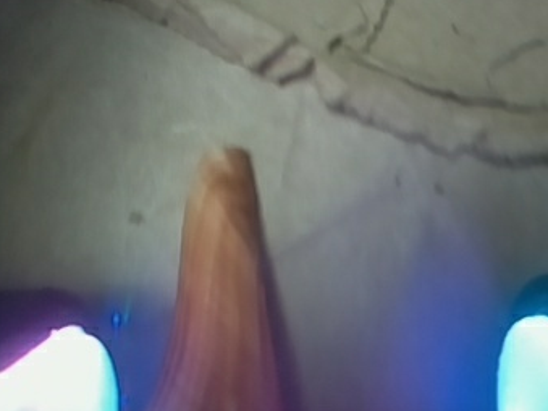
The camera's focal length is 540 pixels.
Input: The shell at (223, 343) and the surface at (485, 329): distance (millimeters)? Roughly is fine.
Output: Straight line: 35 mm.
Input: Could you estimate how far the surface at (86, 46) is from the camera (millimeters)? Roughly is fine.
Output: 80 mm, roughly.
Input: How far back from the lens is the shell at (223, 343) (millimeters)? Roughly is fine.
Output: Its depth is about 74 mm.
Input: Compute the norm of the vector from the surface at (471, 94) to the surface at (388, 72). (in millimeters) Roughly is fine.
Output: Around 13 mm.
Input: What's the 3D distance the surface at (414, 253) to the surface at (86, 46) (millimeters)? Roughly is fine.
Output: They're about 58 mm apart.
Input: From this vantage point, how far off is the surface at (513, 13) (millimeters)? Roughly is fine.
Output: 79 mm from the camera.
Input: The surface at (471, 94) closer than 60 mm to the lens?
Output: No.
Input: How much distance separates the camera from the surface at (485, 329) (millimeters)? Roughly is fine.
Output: 73 mm from the camera.
